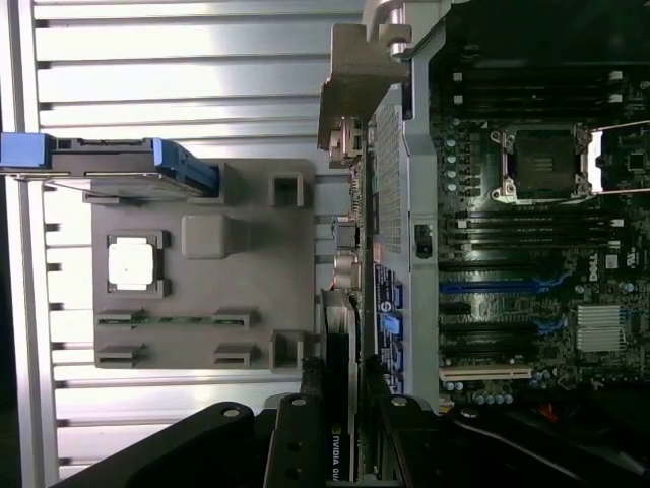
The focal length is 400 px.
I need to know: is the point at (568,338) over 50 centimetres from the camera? no
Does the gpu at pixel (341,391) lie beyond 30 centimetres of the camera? no
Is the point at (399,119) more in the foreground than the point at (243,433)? no
